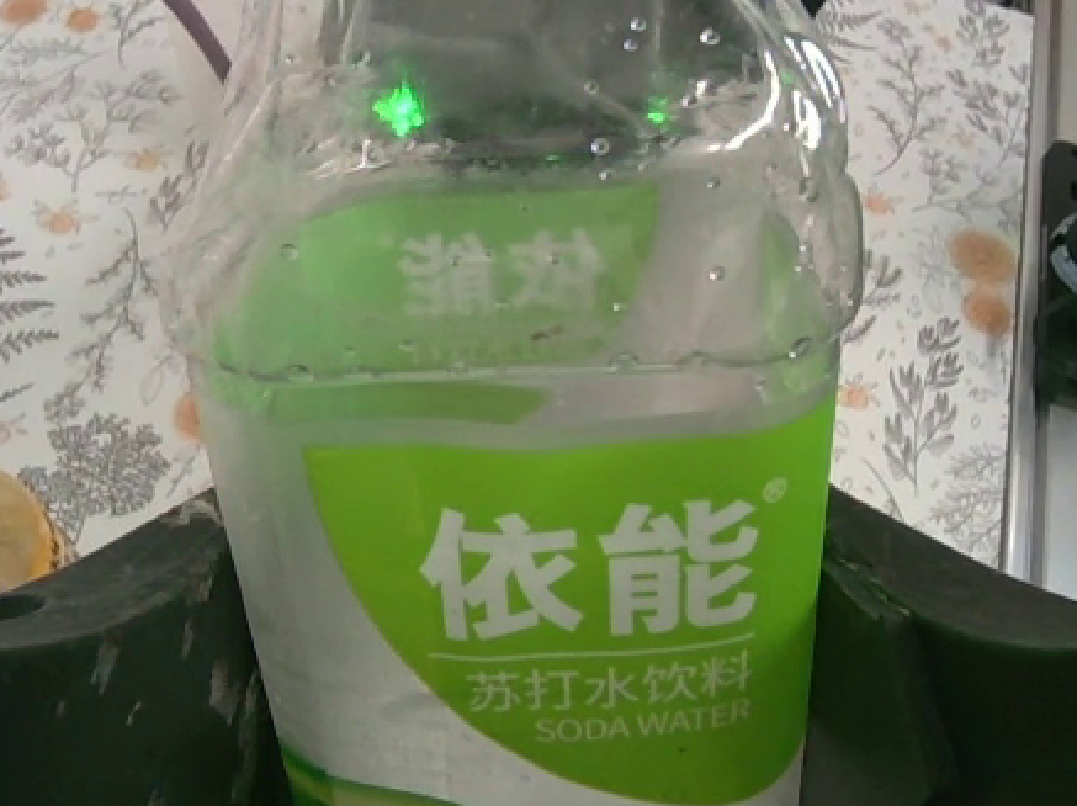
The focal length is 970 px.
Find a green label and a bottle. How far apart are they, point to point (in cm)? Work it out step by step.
Green label: pixel (602, 602), depth ≈ 7.3 cm
Bottle: pixel (516, 267), depth ≈ 6.5 cm
Gap in the image plane ≈ 2.6 cm
Depth gap = 7.3 − 6.5 = 0.8 cm
Straight-line distance = √(gap in the image plane² + depth gap²) = √(2.6² + 0.8²) = 2.7 cm
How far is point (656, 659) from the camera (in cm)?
7.5
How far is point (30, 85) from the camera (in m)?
0.565
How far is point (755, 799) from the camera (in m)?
0.086
